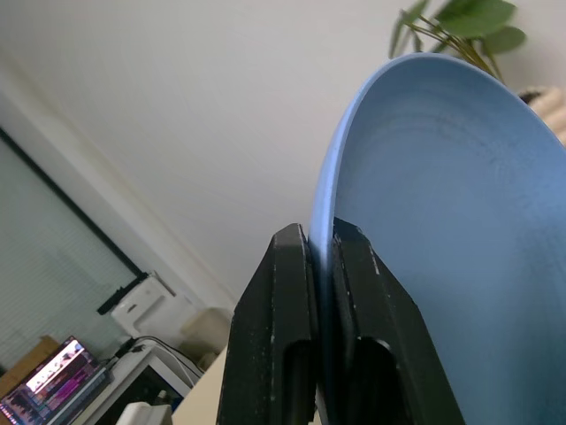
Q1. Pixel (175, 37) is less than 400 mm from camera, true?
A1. Nope

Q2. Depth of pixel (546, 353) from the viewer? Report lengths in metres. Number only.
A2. 0.159

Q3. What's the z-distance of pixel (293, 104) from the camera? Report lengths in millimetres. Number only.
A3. 797

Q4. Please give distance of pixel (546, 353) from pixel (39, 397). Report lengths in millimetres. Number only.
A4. 1604

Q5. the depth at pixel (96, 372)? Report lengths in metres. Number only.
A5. 1.336

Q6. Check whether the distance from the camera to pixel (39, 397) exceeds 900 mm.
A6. Yep

